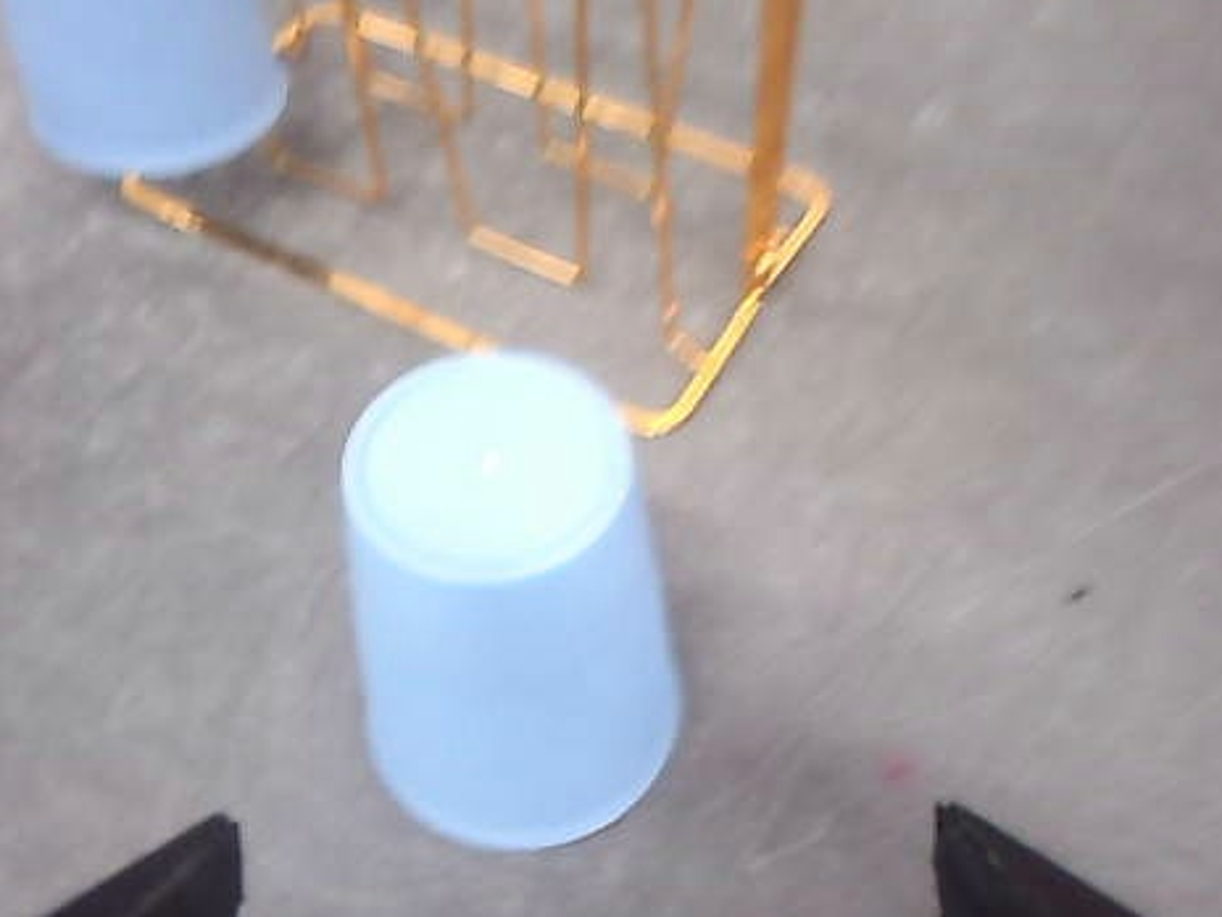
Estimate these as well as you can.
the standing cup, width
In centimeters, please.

About 6.6 centimetres

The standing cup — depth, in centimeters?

About 22.1 centimetres

